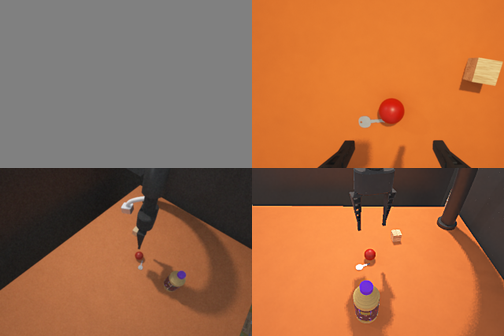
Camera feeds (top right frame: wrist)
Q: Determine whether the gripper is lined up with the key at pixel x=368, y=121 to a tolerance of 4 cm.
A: No
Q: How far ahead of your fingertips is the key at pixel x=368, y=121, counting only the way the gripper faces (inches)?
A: Approx. 5.6 in
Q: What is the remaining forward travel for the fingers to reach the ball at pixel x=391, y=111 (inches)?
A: Approx. 3.9 in
